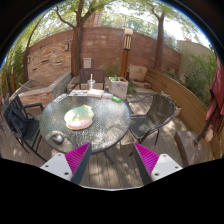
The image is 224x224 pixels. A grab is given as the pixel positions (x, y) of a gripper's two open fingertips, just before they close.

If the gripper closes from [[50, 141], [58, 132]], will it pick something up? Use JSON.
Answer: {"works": true}

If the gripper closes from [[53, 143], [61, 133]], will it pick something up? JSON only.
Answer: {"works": true}

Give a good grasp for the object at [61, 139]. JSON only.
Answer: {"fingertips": [[53, 143], [61, 134]]}

